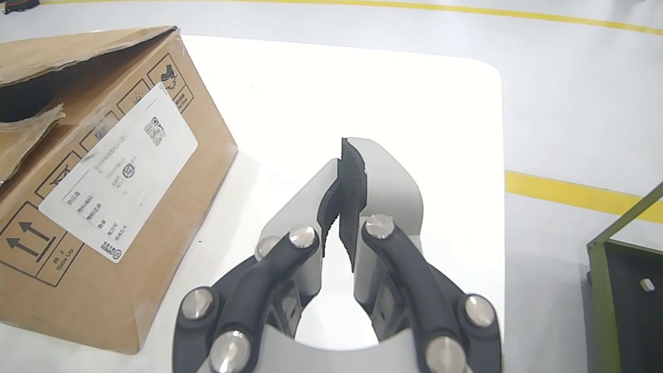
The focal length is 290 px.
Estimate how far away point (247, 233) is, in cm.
29.8
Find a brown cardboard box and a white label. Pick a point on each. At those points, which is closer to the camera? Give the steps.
Brown cardboard box: at (67, 146), depth ≈ 17.1 cm
White label: at (105, 201), depth ≈ 19.8 cm
Comparison: 17.1 < 19.8
Answer: brown cardboard box
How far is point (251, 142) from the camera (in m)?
0.39
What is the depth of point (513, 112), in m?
1.24
